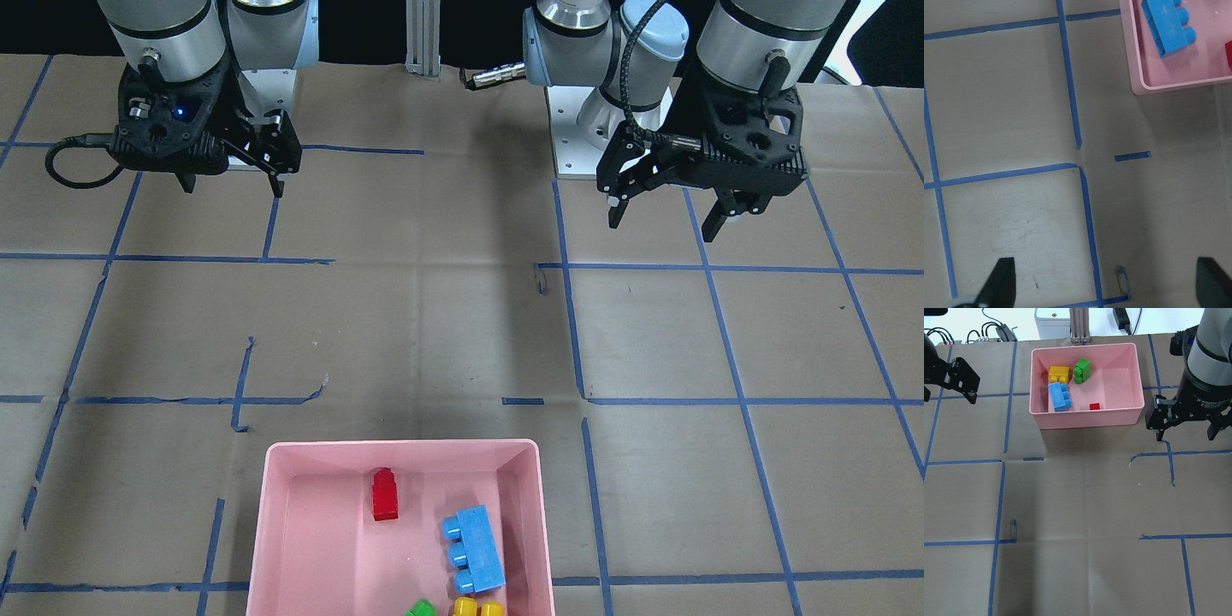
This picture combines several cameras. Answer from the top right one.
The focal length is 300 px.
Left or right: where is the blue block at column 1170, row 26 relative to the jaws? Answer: right
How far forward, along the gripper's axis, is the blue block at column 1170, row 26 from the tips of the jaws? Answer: 32.6 cm
